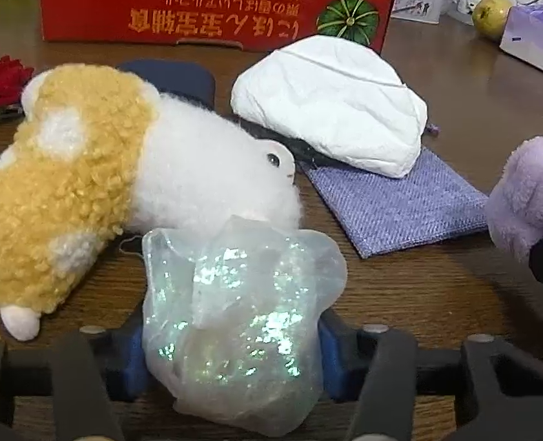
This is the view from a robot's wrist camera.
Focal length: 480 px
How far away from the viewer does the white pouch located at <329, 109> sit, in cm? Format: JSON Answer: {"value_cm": 26.8}
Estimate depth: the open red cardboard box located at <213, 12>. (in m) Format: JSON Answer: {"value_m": 0.393}
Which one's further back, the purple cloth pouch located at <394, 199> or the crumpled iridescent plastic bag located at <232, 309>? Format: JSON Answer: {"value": "purple cloth pouch"}
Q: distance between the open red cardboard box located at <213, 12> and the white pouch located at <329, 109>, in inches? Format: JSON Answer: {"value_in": 7.6}
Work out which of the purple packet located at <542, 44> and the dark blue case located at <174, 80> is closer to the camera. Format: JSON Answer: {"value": "dark blue case"}
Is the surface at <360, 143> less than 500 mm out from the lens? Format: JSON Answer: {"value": true}
